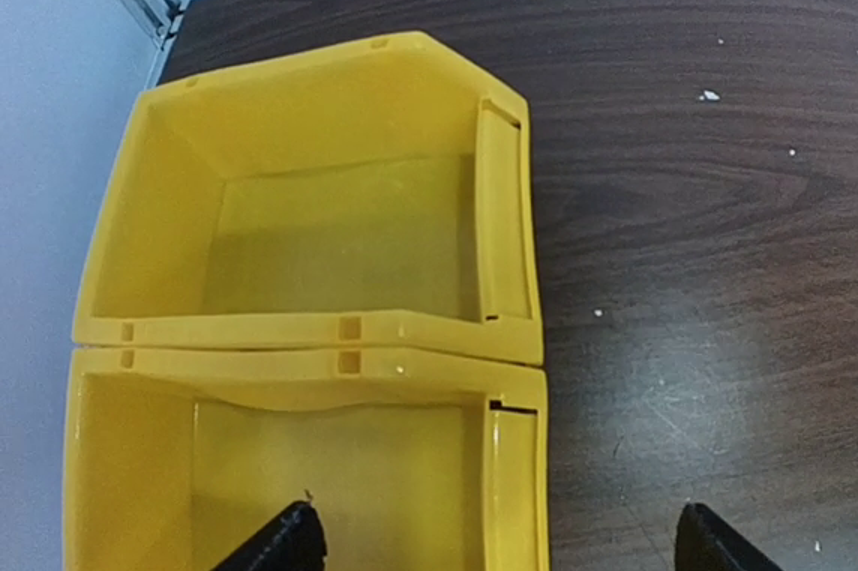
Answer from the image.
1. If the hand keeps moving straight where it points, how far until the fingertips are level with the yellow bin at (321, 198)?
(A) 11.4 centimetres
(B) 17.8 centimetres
B
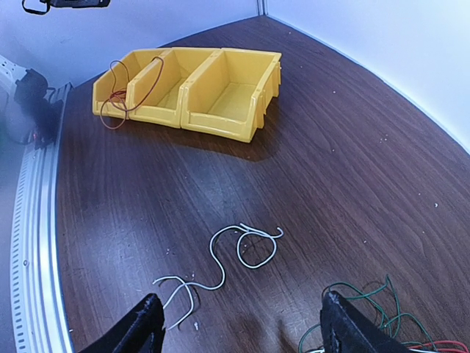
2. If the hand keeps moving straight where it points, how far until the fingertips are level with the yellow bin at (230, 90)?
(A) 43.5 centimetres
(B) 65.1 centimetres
A
